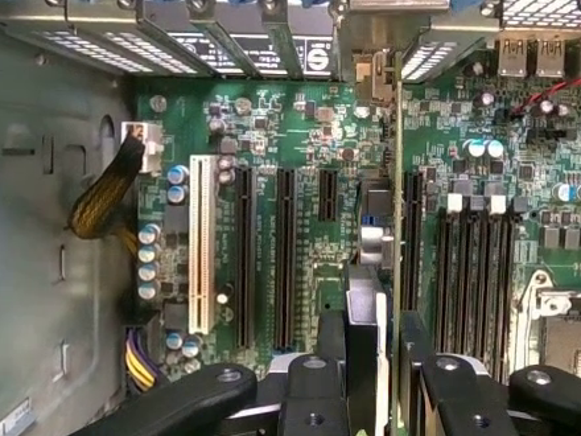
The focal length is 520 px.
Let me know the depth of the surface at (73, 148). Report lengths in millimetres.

217 mm from the camera.

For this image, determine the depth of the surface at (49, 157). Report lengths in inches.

Looks like 7.8 in.

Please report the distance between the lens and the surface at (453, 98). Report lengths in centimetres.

About 24.9 cm from the camera.

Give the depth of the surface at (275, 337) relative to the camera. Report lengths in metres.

0.263 m.

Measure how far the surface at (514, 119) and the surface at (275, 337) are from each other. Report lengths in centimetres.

Estimated: 15.6 cm.

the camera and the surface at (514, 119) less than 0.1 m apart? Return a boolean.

false

